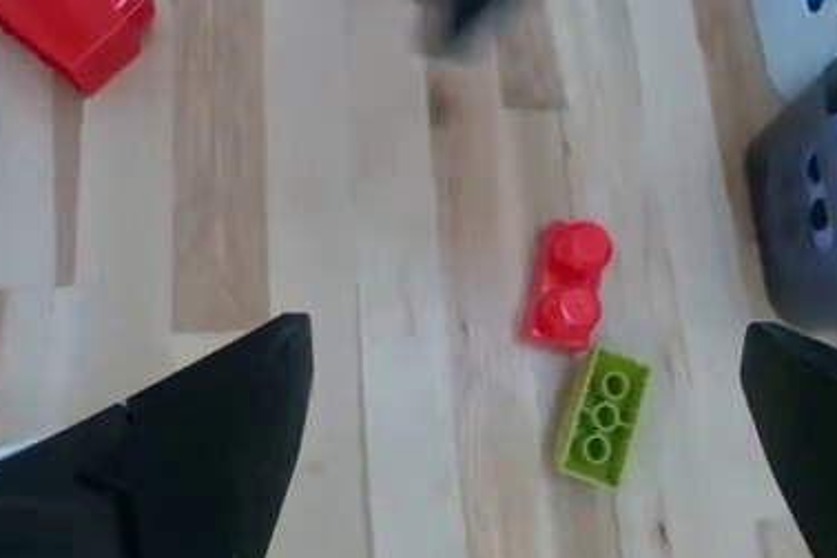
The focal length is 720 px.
In normalised coordinates running from -1 at the left edge to +1 at the right edge, is the lime green brick located at [607, 415]'s horizontal coordinate negative or positive?
A. negative B. positive

B

If the photo is revealed on screen with a downward wipe, which of the small red brick located at [572, 284] or the lime green brick located at [607, 415] shows up first?
A. the small red brick B. the lime green brick

A

If the camera pans right, will the small red brick located at [572, 284] drift toward the middle of the frame?
A. yes B. no

A

